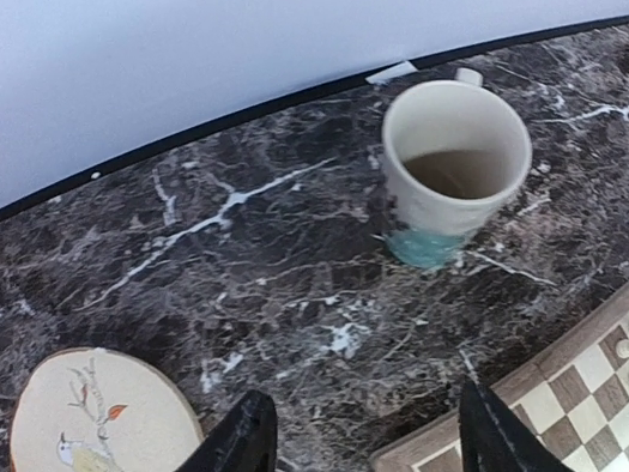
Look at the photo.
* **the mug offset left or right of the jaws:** right: 2.7 inches
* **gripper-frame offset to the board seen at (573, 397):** right: 6.4 inches / down: 6.6 inches / forward: 4.4 inches
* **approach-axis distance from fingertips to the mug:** 8.8 inches
